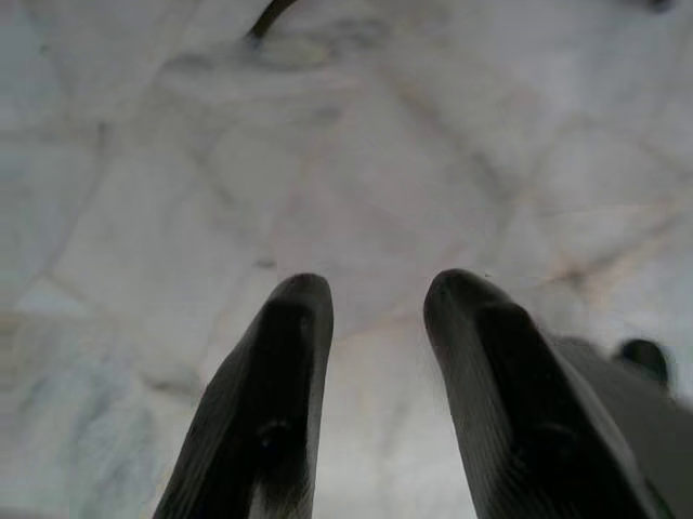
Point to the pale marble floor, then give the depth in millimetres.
357,162, 762 mm
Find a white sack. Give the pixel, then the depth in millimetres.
I can't tell, because I don't see any white sack.
